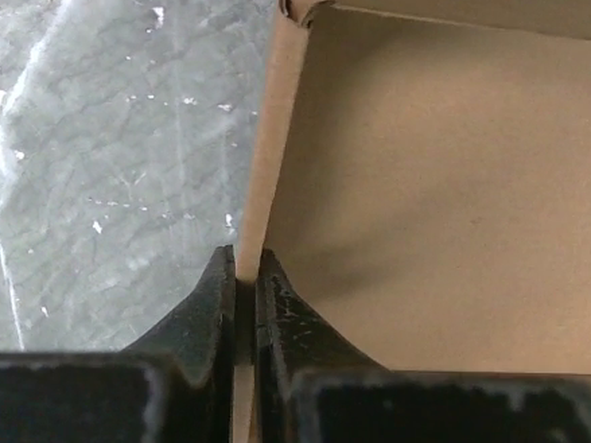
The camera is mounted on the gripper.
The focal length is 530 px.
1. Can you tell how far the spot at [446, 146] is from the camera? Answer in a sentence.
The z-distance from the camera to the spot at [446, 146] is 15.5 cm.
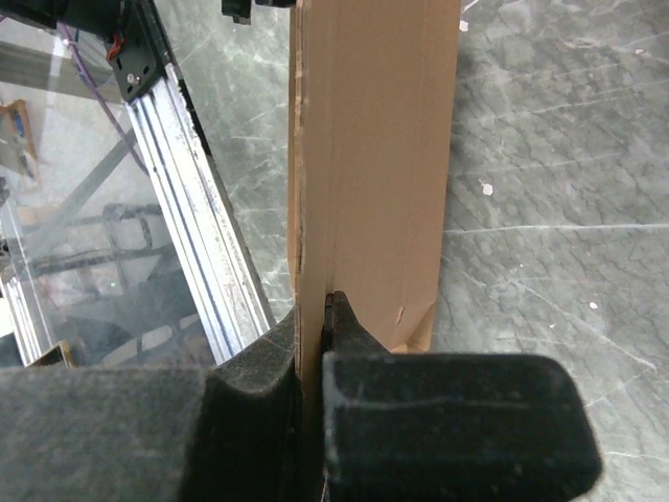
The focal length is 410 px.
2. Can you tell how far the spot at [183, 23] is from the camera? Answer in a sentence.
The z-distance from the camera to the spot at [183, 23] is 41.6 cm.
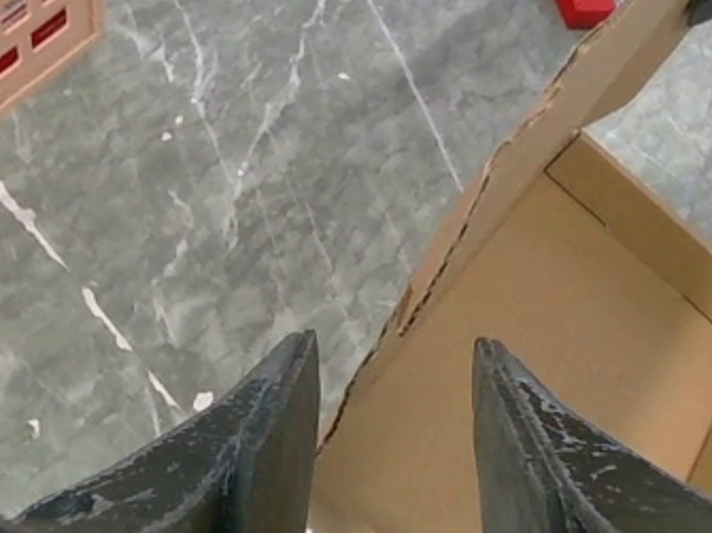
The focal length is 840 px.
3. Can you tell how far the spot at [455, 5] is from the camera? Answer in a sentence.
The z-distance from the camera to the spot at [455, 5] is 45.1 cm.
